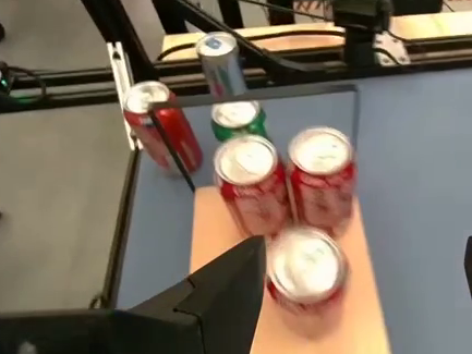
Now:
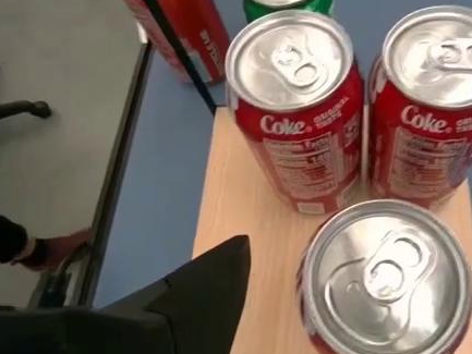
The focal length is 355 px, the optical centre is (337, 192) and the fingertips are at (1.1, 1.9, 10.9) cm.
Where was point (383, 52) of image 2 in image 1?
[289, 151]
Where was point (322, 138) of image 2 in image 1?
[266, 196]
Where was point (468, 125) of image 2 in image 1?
[336, 181]
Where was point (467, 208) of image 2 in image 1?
[360, 229]
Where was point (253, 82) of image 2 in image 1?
[228, 171]
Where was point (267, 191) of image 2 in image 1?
[234, 233]
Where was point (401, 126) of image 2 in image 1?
[305, 186]
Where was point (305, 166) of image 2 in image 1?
[259, 212]
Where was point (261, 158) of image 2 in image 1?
[234, 211]
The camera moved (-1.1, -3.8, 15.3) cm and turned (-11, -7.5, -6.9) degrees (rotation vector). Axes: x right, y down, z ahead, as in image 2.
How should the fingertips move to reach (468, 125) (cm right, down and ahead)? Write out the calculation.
Match in image 1: (336, 181)
Lens distortion: small
Corrected for the turn = (336, 181) rotated by (11, 7.5, 6.9) degrees = (389, 114)
Parallax in x = 389 − 468 = -79 px
Pixels from centre = 389 − 337 = 52 px
Depth = (focal length × move right − pixels from centre × move ahead) / parallax = (355 × (-1.1) − 52 × 15.3) / (-79) = (-390.5 − 795.6) / (-79) = -1186.1 / (-79) = 15.0 cm
Right of the camera = (x − centre x) × depth / focal length = (468 − 337) × 15.0 / 355 = 5.5 cm
Down from the camera = (y − centre y) × depth / focal length = (125 − 192) × 15.0 / 355 = -2.8 cm
Offset = (right, down, depth) − fingertips = (5.5, -2.8, 15.0) − (1.1, 1.9, 10.9) = (4.4, -4.7, 4.1) cm
Is that point where the fingertips would close? no
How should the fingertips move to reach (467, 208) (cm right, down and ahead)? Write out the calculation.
Match in image 1: (360, 229)
Lens distortion: small
Corrected for the turn = (360, 229) rotated by (11, 7.5, 6.9) degrees = (407, 166)
Parallax in x = 407 − 467 = -60 px
Pixels from centre = 407 − 337 = 70 px
Depth = (focal length × move right − pixels from centre × move ahead) / parallax = (355 × (-1.1) − 70 × 15.3) / (-60) = (-390.5 − 1071) / (-60) = -1461.5 / (-60) = 24.4 cm
Right of the camera = (x − centre x) × depth / focal length = (467 − 337) × 24.4 / 355 = 8.9 cm
Down from the camera = (y − centre y) × depth / focal length = (208 − 192) × 24.4 / 355 = 1.1 cm
Offset = (right, down, depth) − fingertips = (8.9, 1.1, 24.4) − (1.1, 1.9, 10.9) = (7.8, -0.8, 13.5) cm
Is that point where the fingertips would close? no
